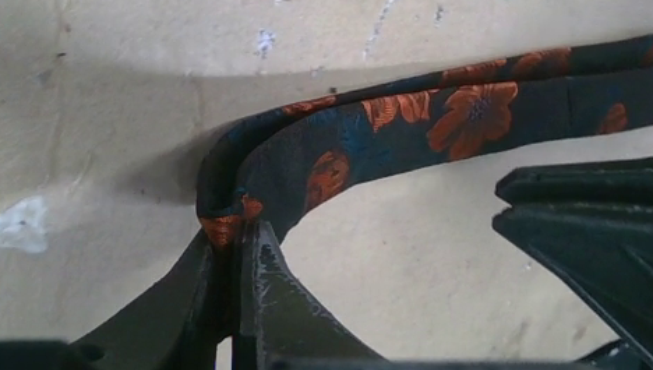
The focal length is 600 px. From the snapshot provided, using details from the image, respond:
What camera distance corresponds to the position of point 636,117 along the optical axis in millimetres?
306

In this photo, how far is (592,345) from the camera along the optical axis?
1.395 feet

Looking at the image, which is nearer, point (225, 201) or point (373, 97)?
point (225, 201)

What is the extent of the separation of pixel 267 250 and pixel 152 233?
7.1 centimetres

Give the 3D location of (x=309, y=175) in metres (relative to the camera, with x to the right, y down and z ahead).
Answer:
(-0.006, -0.003, 0.196)

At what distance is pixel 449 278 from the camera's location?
289mm

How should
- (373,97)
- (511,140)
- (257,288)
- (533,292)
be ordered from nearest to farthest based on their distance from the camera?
(257,288)
(373,97)
(511,140)
(533,292)

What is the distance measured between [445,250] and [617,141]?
119 millimetres

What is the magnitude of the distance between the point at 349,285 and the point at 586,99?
135mm

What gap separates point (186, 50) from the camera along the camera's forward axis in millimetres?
161

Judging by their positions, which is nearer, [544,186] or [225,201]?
[225,201]

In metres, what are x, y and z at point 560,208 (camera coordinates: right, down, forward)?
(0.072, 0.007, 0.196)

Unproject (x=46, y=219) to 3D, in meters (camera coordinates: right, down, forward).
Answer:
(-0.076, 0.010, 0.158)

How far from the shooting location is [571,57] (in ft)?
0.877

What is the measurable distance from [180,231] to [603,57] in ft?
0.685

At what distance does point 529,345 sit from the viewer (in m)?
0.368

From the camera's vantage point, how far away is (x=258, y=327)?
0.281 ft

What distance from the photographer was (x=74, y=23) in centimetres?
14.0

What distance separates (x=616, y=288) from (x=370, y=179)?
3.38 inches

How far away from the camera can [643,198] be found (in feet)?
0.665

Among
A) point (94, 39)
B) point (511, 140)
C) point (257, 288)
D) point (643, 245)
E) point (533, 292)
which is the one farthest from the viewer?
point (533, 292)

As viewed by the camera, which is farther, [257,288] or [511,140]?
[511,140]

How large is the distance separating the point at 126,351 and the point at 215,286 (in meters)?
0.035
